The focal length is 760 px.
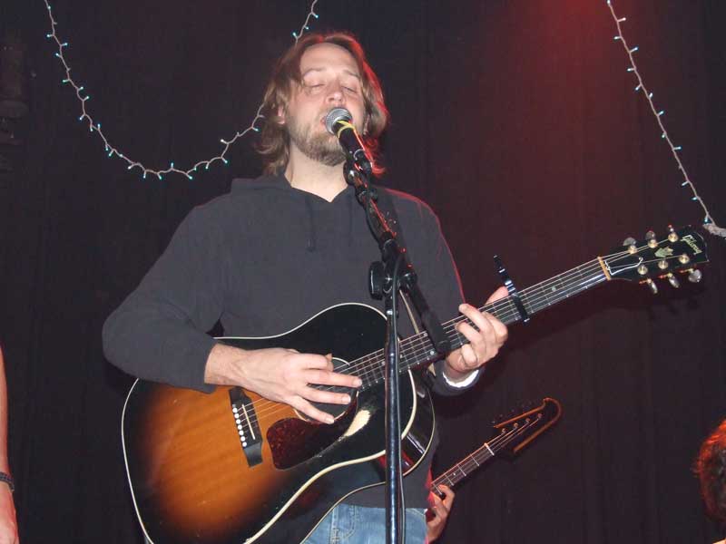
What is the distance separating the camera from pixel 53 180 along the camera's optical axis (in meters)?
4.20

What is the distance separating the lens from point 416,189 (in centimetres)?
442

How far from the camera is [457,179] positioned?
443cm

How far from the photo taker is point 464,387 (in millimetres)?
2354

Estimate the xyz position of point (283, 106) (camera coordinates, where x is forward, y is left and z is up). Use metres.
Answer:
(2.91, 0.30, 0.63)

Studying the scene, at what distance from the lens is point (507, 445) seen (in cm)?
398

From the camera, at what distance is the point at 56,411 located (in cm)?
404

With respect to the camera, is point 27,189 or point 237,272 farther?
point 27,189

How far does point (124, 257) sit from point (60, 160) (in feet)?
2.13

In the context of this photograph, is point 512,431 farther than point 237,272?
Yes

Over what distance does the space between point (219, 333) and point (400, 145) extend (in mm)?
1506

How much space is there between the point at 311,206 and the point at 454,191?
1.98 m

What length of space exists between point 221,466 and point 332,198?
3.24 feet

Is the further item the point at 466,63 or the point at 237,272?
the point at 466,63

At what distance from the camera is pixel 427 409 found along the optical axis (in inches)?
85.4

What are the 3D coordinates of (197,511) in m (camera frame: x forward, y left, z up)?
(2.21, 0.48, -0.70)

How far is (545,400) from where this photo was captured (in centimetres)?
390

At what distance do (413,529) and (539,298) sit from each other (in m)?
0.76

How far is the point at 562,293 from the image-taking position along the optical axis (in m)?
2.25

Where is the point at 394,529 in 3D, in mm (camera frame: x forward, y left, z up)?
(1466, -60, -496)

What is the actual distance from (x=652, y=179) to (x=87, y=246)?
10.5 feet
